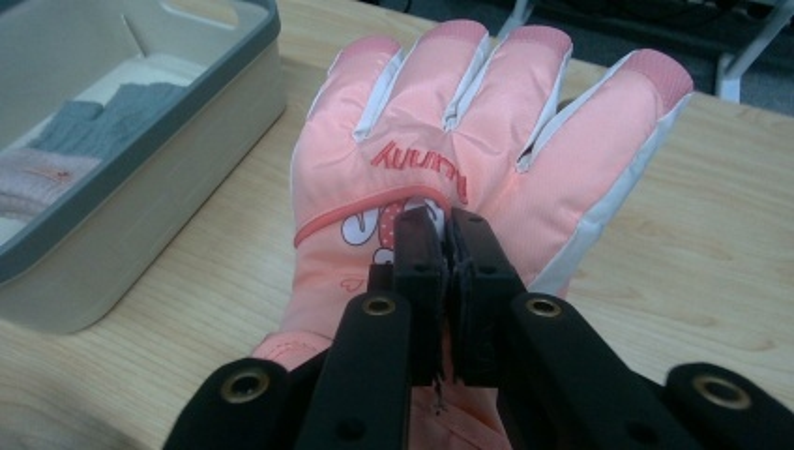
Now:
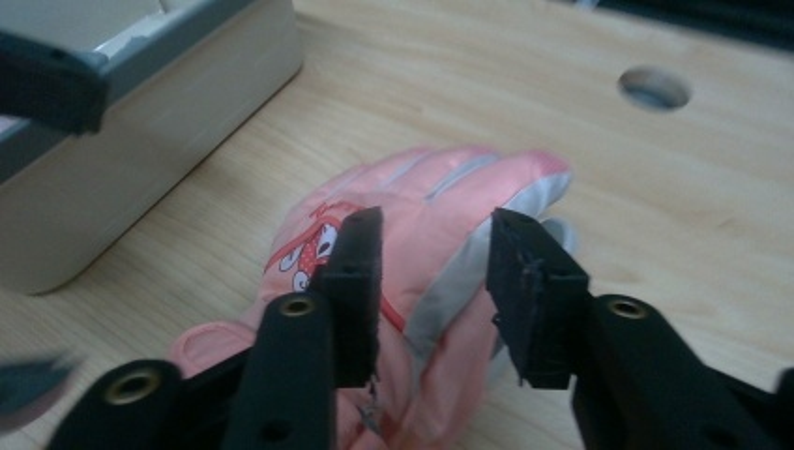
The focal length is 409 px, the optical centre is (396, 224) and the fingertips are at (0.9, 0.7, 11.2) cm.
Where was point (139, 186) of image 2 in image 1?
[157, 228]
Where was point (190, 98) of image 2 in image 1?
[199, 147]
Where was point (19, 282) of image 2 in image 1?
[53, 325]
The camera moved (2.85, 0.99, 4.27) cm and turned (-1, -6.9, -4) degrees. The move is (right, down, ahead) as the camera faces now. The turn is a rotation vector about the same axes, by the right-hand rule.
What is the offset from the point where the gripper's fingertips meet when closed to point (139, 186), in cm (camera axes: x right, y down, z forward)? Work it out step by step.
In image 1: (157, 228)
Lens distortion: small
Corrected for the turn = (157, 228) rotated by (1, 6.9, 4) degrees = (219, 207)
Disparity in x = 219 - 139 = 80 px
Pixels from centre = 219 - 396 = -177 px
Depth = (focal length · move right - pixels from centre · move ahead) / disparity = (409 · 2.85 - (-177) · 4.27) / 80 = (1165.65 - (-755.79)) / 80 = 1921.44 / 80 = 24.0 cm
Right of the camera ≈ -15.2 cm
Down from the camera ≈ -2.3 cm
Offset = (right, down, depth) - fingertips = (-15.2, -2.3, 24.0) - (0.9, 0.7, 11.2) = (-16.1, -3.0, 12.8) cm
Would closing now pinch that exact spot? no
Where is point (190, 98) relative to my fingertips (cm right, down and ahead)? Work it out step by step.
In image 1: (199, 147)
Lens distortion: small
Corrected for the turn = (199, 147) rotated by (1, 6.9, 4) degrees = (262, 132)
Disparity in x = 262 - 190 = 72 px
Pixels from centre = 262 - 396 = -134 px
Depth = (focal length · move right - pixels from centre · move ahead) / disparity = (409 · 2.85 - (-134) · 4.27) / 72 = (1165.65 - (-572.18)) / 72 = 1737.83 / 72 = 24.1 cm
Right of the camera = (x - centre x) · depth / focal length = (190 - 396) · 24.1 / 409 = -12.1 cm
Down from the camera = (y - centre y) · depth / focal length = (98 - 224) · 24.1 / 409 = -7.4 cm
Offset = (right, down, depth) - fingertips = (-12.1, -7.4, 24.1) - (0.9, 0.7, 11.2) = (-13.0, -8.1, 12.9) cm
Would closing now pinch that exact spot? no
